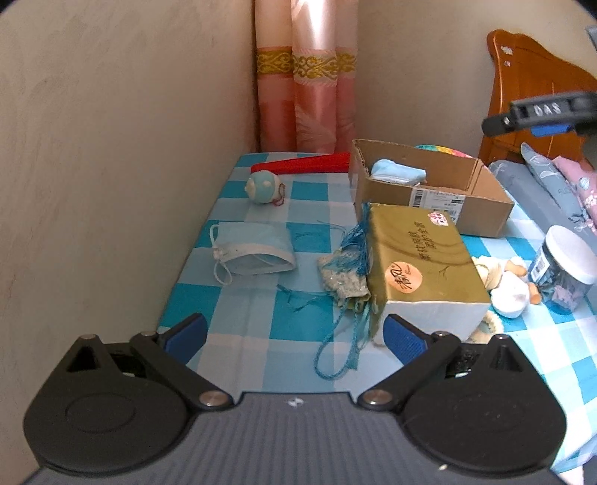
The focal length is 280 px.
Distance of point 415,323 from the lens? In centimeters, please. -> 19.6
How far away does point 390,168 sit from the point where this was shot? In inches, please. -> 15.1
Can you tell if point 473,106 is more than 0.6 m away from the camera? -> yes
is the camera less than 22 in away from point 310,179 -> yes
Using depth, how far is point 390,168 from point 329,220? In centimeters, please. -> 13.0
